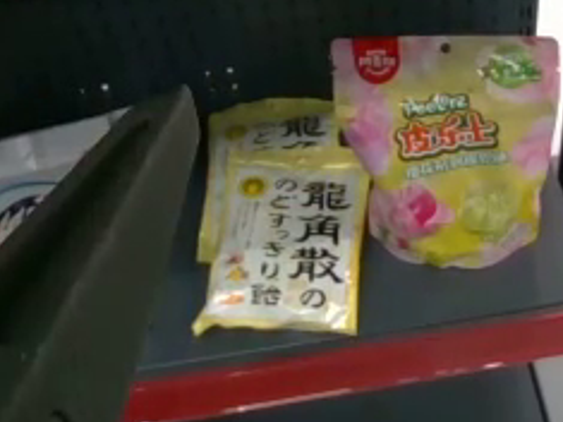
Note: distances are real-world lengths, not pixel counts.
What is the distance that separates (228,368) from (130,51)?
1.052 ft

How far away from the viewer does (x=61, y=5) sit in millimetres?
742

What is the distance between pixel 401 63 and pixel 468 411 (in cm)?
58.6

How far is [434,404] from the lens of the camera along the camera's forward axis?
102.5 cm

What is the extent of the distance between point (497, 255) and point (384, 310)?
0.351ft

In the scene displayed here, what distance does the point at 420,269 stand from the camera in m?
0.67

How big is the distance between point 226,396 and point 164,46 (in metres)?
0.33

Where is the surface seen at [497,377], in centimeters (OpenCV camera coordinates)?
(28.6, 22.1, 102.8)

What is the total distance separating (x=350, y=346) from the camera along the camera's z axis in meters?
0.64

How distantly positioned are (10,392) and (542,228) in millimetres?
650

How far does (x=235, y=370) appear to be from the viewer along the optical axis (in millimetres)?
653

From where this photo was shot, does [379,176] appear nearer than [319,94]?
Yes

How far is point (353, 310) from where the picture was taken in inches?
25.59

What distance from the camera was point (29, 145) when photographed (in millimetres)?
757

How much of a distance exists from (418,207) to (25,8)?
395 mm

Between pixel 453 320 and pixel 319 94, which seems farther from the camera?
pixel 319 94

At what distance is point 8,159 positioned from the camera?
2.476 feet

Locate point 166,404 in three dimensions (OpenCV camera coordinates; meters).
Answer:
(-0.085, 0.151, 0.667)

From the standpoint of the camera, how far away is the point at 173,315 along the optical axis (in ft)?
2.25

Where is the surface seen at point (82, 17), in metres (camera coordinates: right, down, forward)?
(-0.176, -0.176, 0.751)
